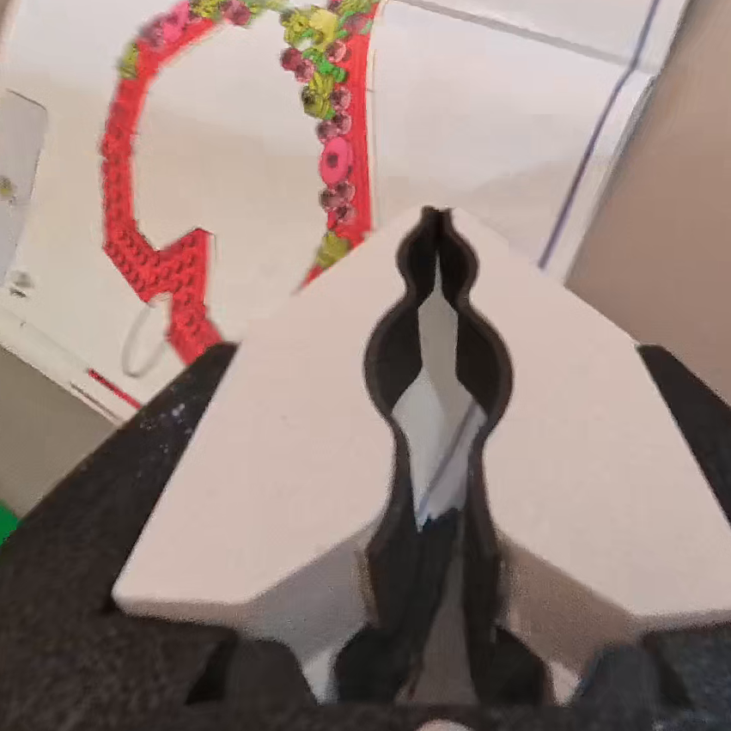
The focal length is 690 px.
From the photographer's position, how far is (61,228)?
20.2 cm

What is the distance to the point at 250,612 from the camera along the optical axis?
68mm

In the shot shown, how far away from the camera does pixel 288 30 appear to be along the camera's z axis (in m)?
0.164

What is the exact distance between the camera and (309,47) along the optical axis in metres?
0.162

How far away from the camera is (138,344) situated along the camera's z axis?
0.623ft

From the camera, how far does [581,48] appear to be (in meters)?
0.137
